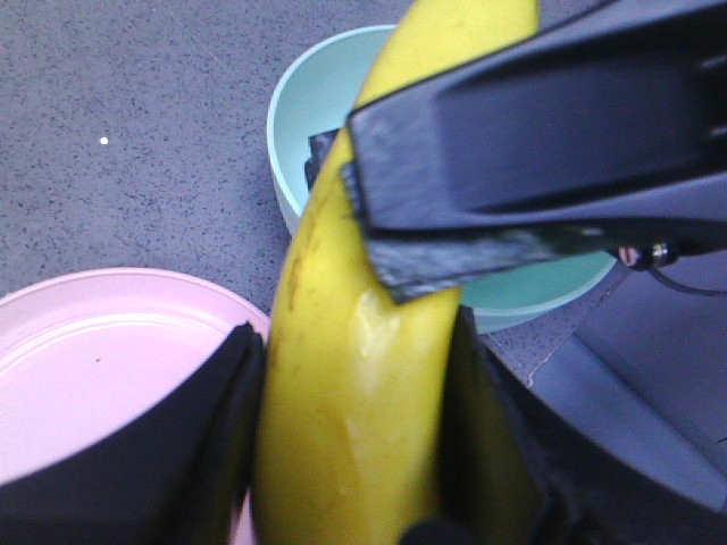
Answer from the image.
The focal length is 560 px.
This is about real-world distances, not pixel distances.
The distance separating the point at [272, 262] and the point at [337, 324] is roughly 25.1 cm.
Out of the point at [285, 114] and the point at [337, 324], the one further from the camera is the point at [285, 114].
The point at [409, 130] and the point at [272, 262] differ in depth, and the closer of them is the point at [409, 130].
